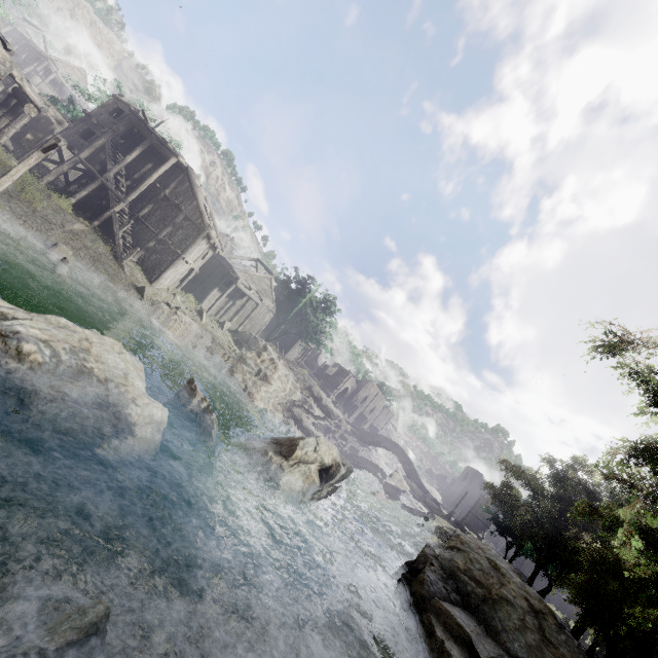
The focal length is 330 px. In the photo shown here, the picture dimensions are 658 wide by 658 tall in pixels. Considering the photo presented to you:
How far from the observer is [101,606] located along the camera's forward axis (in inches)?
187

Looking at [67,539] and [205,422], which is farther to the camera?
[205,422]

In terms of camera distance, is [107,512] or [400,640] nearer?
[107,512]

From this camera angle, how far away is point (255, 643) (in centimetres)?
693

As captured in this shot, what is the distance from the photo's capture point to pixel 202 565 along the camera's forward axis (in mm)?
8211

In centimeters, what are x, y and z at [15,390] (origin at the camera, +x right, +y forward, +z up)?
(-771, 810, -151)

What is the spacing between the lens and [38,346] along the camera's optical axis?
8.57 m

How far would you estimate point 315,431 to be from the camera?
134ft

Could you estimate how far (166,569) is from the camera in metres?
7.30

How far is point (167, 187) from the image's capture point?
91.2 ft

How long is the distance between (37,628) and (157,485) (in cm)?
532

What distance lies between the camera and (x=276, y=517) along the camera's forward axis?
14.3 metres

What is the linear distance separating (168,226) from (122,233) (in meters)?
3.47

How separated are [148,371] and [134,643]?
13.7 meters

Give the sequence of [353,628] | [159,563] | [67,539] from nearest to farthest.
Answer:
[67,539]
[159,563]
[353,628]

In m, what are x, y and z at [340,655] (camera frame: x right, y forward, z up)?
(0.30, 8.40, -8.33)

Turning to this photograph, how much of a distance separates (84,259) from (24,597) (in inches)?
845

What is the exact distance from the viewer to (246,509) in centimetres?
1313

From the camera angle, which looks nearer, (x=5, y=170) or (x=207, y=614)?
(x=207, y=614)

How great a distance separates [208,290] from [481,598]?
111 ft

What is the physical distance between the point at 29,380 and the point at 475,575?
19.0m

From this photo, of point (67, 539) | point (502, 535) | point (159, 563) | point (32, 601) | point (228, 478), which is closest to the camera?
point (32, 601)

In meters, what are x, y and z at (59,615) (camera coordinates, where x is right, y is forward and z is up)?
(-4.09, 4.98, -4.34)
